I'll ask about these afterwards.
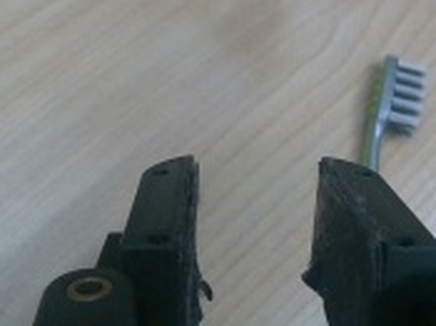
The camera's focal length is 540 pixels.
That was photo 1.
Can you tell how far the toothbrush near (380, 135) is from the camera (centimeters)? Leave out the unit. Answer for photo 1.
20.1
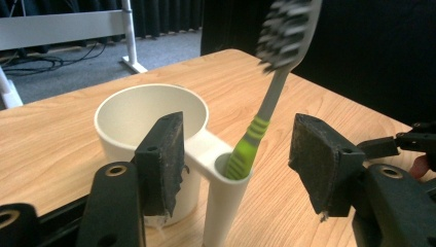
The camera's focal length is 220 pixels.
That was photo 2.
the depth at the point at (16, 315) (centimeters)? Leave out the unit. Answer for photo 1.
18.3
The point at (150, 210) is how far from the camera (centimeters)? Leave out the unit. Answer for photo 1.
8.7
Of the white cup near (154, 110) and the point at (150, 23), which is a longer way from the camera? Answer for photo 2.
point at (150, 23)
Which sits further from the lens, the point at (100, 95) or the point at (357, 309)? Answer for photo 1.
point at (100, 95)
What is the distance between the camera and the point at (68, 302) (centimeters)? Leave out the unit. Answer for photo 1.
6.9
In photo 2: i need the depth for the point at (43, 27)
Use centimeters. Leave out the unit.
123.5
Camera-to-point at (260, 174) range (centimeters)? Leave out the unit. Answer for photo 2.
25.0
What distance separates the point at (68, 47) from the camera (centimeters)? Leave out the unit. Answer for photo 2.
182.9
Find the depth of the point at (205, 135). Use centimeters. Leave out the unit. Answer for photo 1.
20.5
